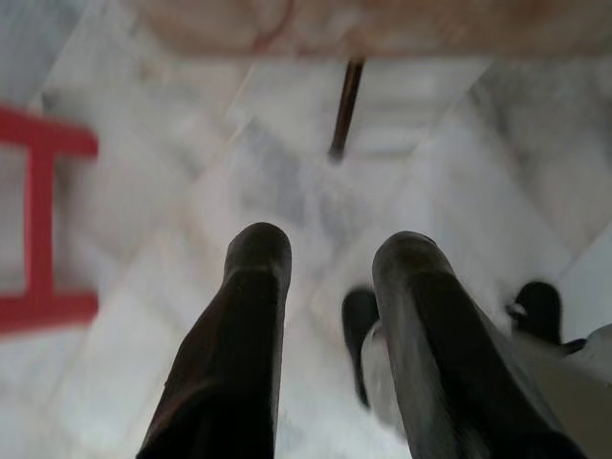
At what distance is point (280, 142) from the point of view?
2.128 ft

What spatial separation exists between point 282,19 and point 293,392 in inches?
21.16

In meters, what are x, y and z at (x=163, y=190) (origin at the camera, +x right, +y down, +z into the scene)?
(-0.246, -0.068, 0.660)

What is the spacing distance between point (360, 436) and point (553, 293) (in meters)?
0.385

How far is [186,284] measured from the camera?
0.654 metres

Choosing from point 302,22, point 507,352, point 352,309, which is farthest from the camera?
point 352,309

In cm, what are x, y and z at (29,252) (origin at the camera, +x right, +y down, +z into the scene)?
(-38.9, 3.1, 53.6)

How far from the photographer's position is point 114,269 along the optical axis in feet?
2.172

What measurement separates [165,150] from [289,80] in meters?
0.242

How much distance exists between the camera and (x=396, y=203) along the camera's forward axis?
0.636 metres

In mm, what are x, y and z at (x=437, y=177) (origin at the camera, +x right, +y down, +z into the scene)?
(213, -87, 635)

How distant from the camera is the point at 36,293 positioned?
1.777ft

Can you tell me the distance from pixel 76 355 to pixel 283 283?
726mm

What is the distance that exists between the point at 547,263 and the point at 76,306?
759 millimetres

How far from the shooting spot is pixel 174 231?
2.157 ft

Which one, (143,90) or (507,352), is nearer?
(507,352)

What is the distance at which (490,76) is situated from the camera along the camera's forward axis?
0.636 m

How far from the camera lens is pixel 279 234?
102mm

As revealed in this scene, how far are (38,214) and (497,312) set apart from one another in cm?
71.1

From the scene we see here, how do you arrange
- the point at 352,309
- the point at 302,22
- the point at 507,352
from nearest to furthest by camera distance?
the point at 507,352
the point at 302,22
the point at 352,309

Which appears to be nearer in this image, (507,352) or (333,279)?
(507,352)

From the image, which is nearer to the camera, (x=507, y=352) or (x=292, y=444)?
(x=507, y=352)

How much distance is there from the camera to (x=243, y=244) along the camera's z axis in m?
0.094
